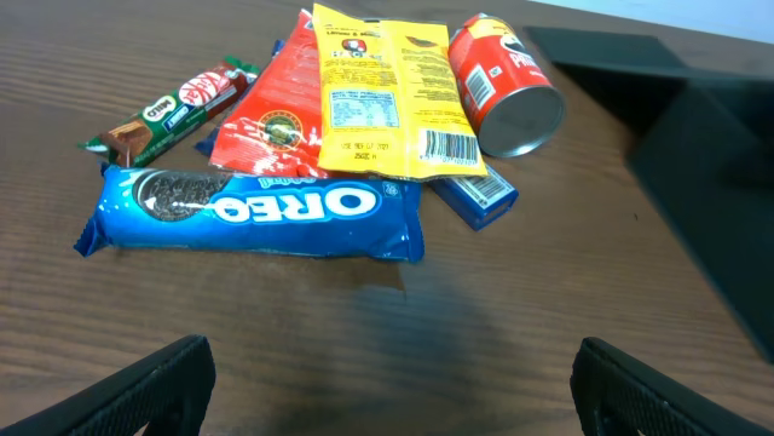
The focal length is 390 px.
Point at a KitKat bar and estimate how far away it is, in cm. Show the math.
Position in the image: (146, 135)
Edges: (162, 97), (184, 134)
Size in pixels = √((184 - 162)² + (134 - 97)²) = 43 px
Real size ≈ 2.9 cm
Depth = focal length × real size / size in pixels = 390 × 2.9 / 43 = 26.3 cm
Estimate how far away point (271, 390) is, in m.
0.194
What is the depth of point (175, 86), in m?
0.320
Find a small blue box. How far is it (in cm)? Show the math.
Position in the image: (479, 198)
Edges: (455, 211), (495, 170)
Size in pixels = √((495 - 455)² + (211 - 170)²) = 57 px
Real size ≈ 4.1 cm
Depth = focal length × real size / size in pixels = 390 × 4.1 / 57 = 28.1 cm
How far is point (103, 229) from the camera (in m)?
0.199
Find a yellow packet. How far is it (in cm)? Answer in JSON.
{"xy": [399, 133], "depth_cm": 24.4}
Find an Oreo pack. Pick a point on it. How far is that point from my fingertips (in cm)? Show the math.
Where the fingertips would meet: pixel (385, 357), depth ≈ 9.5 cm
Oreo pack: pixel (165, 210), depth ≈ 20.1 cm
Forward = object depth - fingertip depth = 20.1 - 9.5 = 10.6 cm
Right of the fingertips ≈ -11.5 cm
Down from the fingertips ≈ -3.8 cm
Total distance = √(forward² + right² + down²) = √(10.6² + (-11.5)² + (-3.8)²) = 16.1 cm
